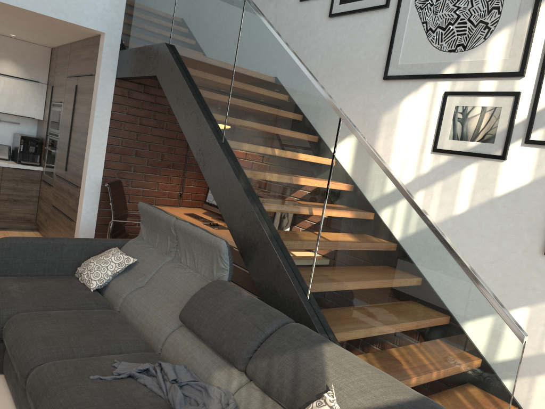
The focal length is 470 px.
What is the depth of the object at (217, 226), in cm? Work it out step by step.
Endpoints: (204, 223), (228, 229)
Physical size ≈ 23.7 cm
Apparent size = √((228 − 204)² + (229 − 223)²) = 25 px
Distance from the camera = focal length × physical size ÷ apparent size = 470 × 23.7 ÷ 25 = 445.6 cm
